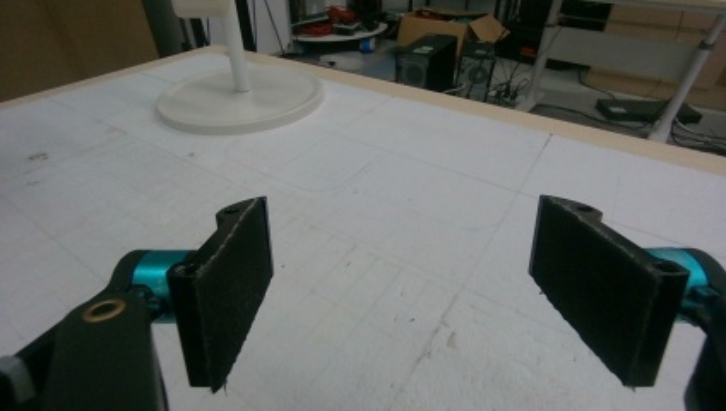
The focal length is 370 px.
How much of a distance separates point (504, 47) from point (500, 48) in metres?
0.026

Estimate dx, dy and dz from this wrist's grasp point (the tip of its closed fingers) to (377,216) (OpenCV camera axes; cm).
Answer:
(0.3, 0.3, 18.5)

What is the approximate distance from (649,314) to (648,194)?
0.320 m

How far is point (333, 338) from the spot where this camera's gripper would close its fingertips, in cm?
12.3

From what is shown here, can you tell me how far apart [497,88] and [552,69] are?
721mm

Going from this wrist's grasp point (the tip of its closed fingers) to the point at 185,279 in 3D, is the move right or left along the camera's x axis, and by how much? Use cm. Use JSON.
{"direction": "left", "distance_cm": 4.0}

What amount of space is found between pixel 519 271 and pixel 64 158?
0.438 m

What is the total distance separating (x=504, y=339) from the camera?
0.209 meters

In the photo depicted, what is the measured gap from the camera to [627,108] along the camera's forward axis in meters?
1.942

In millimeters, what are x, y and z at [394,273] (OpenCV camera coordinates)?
(21, 46, 249)

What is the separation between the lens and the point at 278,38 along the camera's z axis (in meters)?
2.558

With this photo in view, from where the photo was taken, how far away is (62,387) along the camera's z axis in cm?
4.5

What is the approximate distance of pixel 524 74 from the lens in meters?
2.455

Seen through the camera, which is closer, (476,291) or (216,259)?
(216,259)

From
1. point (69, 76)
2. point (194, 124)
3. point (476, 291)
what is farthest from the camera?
point (69, 76)

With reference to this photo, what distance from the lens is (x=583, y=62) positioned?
1745 millimetres

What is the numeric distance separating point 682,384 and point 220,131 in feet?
1.392

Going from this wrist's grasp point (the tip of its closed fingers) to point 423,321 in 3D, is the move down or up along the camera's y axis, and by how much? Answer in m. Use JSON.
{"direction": "down", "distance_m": 0.062}

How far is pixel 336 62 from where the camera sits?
2.746 metres

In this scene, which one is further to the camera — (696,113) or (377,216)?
(696,113)

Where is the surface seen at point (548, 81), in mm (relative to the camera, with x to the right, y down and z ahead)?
(1201, -798, 2389)

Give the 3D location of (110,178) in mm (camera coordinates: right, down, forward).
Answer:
(-235, -24, 344)

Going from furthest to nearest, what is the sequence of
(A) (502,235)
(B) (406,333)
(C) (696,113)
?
(C) (696,113), (A) (502,235), (B) (406,333)

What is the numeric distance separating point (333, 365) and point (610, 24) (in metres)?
2.567

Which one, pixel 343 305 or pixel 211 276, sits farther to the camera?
pixel 343 305

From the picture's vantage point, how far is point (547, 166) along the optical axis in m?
0.353

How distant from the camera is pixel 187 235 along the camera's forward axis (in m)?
0.281
